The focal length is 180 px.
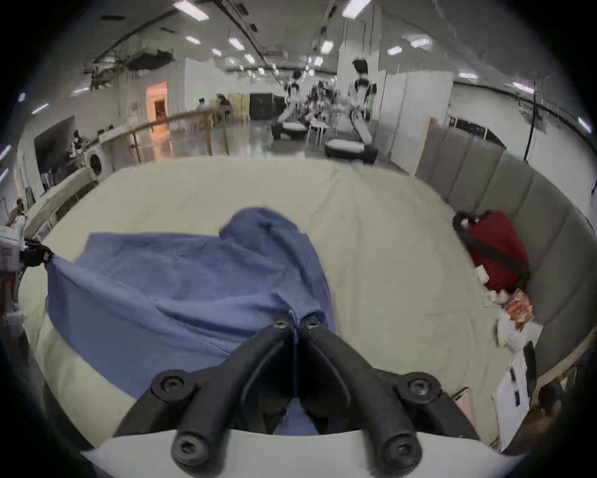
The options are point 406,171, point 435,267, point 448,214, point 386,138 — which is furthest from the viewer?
point 386,138

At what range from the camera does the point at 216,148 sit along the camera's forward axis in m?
3.023

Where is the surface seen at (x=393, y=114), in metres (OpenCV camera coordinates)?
(1.673, -2.194, 2.306)

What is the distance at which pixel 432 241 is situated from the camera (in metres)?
0.395

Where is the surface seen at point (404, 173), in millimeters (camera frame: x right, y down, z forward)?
(1675, -1038, 2340)

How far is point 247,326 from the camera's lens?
16.7cm

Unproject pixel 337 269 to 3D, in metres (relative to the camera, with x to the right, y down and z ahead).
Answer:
(0.069, 0.054, 0.306)

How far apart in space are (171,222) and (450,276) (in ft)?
2.246

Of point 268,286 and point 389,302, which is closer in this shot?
point 268,286

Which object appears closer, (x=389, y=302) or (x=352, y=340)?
(x=352, y=340)

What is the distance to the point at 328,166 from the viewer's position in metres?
0.760

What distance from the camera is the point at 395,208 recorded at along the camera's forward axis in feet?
1.652

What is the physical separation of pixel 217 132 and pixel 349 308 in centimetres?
603.7

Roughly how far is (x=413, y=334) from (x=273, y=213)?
1.111 feet

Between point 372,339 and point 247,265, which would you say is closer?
point 372,339

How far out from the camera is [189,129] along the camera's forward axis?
4.794 meters

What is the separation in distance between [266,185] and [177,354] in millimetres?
509

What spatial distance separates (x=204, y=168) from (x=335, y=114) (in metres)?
3.250

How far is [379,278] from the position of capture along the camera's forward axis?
11.60 inches

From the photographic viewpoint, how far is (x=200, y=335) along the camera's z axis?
157 millimetres

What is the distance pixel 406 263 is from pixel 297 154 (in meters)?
2.580

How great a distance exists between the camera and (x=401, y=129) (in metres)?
2.203

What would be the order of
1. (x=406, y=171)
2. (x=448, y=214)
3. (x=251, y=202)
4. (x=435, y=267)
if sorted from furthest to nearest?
(x=406, y=171)
(x=448, y=214)
(x=251, y=202)
(x=435, y=267)
